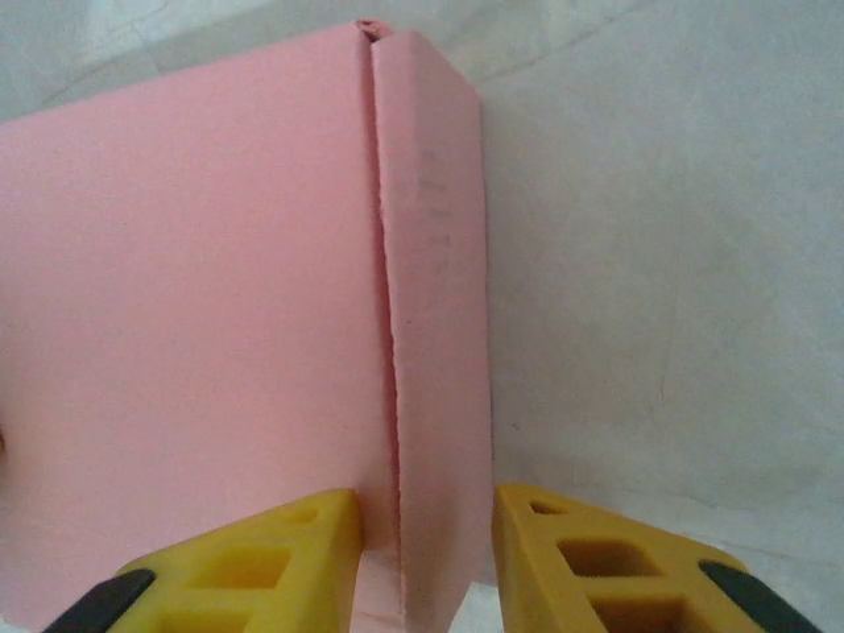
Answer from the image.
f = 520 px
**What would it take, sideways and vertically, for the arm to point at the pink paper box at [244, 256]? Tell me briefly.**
32 millimetres left and 41 millimetres up, roughly.

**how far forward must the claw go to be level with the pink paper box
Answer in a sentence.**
I'd say 21 millimetres.

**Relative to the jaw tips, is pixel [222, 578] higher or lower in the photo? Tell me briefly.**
Pixel [222, 578] is lower in the photo.

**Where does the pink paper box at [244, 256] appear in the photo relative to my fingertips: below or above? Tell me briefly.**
In the photo, the pink paper box at [244, 256] is above the fingertips.

